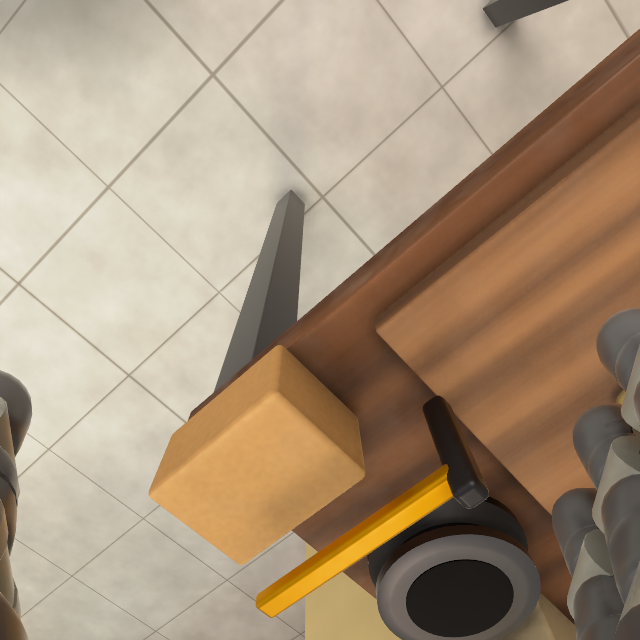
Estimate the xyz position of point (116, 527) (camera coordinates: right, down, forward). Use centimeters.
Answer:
(-57.0, 58.1, 147.7)

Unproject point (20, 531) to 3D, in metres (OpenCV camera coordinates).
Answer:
(-0.839, 0.592, 1.478)

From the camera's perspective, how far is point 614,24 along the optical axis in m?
1.009

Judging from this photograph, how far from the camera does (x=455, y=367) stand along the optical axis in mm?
310

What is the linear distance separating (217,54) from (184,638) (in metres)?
1.657

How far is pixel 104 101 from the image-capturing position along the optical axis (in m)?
1.050

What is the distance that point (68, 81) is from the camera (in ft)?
3.395

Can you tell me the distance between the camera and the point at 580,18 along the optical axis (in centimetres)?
100.4

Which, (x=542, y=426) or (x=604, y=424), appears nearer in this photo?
(x=604, y=424)

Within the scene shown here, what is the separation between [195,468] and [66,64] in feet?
3.372

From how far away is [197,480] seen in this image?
0.944 ft

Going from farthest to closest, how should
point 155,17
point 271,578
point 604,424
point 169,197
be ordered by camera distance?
1. point 271,578
2. point 169,197
3. point 155,17
4. point 604,424

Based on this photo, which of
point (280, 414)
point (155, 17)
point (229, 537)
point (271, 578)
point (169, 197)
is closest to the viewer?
point (280, 414)

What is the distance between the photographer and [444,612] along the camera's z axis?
357mm

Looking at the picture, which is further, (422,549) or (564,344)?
(422,549)

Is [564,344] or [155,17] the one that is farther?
[155,17]

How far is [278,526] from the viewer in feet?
0.988

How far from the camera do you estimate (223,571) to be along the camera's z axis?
154.8 cm

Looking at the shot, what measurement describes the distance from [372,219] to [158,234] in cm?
46.9

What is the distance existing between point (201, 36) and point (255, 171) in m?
0.266

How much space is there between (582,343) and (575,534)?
0.177m

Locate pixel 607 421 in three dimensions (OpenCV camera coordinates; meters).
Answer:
(0.081, 0.029, 0.149)
